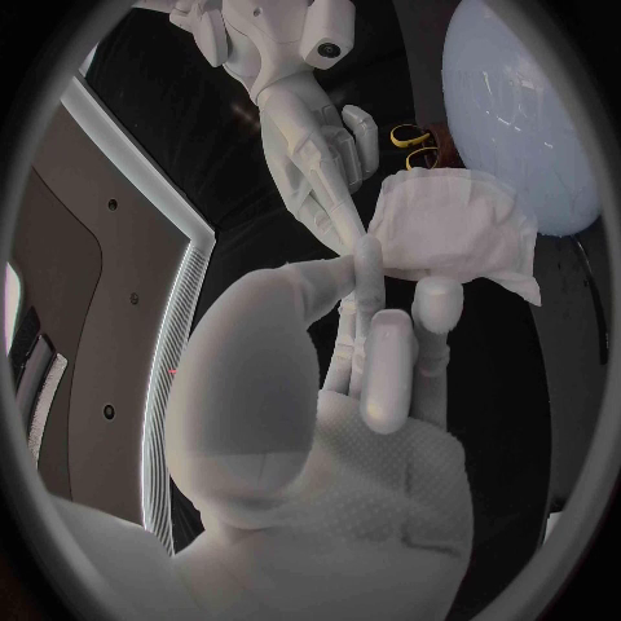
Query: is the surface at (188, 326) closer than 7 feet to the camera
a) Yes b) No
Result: a
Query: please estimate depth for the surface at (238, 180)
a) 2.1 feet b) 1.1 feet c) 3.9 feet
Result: c
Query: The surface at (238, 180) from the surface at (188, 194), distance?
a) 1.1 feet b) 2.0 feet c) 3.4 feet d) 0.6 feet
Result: b
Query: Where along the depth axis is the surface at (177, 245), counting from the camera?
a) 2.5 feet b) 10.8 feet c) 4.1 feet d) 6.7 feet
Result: c
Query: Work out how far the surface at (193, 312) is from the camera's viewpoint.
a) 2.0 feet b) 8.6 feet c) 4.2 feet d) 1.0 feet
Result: c
